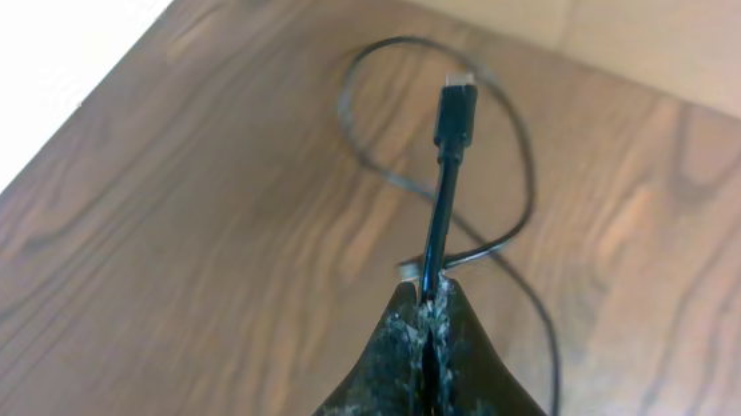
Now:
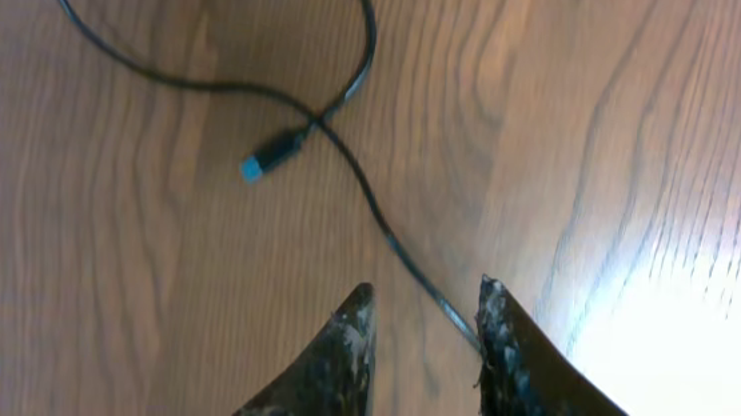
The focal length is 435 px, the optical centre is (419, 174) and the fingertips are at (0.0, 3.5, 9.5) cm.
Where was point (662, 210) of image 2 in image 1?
[735, 396]
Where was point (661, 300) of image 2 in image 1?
out of view
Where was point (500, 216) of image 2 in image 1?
[598, 363]
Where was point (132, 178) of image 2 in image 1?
[313, 252]
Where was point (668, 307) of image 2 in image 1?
out of view
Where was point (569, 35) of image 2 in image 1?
[667, 240]
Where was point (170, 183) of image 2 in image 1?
[340, 265]
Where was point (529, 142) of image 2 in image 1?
[628, 310]
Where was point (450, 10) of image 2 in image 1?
[582, 200]
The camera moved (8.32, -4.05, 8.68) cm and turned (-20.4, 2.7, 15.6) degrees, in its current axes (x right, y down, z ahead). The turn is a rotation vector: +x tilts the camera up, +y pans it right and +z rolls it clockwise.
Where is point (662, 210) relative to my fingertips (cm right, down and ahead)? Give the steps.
Match in image 1: (735, 396)
Lens distortion: small
With the camera's turn undone = (735, 396) rotated by (20.4, -2.7, -15.6) degrees = (706, 145)
Parallax in y = 145 - 210 = -65 px
Pixels from centre = 145 - 174 = -29 px
Depth = (focal length × move down - pixels from centre × move ahead) / parallax = (435 × (-4.05) - (-29) × 8.68) / (-65) = (-1761.75 - (-251.72)) / (-65) = -1510.03 / (-65) = 23.2 cm
Right of the camera = (x - centre x) × depth / focal length = (662 - 419) × 23.2 / 435 = 13.0 cm
Down from the camera = (y - centre y) × depth / focal length = (210 - 174) × 23.2 / 435 = 1.9 cm
Offset = (right, down, depth) - fingertips = (13.0, 1.9, 23.2) - (0.0, 3.5, 9.5) = (13.0, -1.6, 13.7) cm
Between the fingers? no
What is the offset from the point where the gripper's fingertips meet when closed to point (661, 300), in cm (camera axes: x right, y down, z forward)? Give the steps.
Match in image 1: out of view, so can't triangulate
Estimated depth ≈ 24.0 cm
Right of the camera ≈ 13.5 cm
Down from the camera ≈ 7.1 cm
Offset = (right, down, depth) - fingertips = (13.5, 7.1, 24.0) - (0.0, 3.5, 9.5) = (13.5, 3.6, 14.5) cm
Between the fingers? no
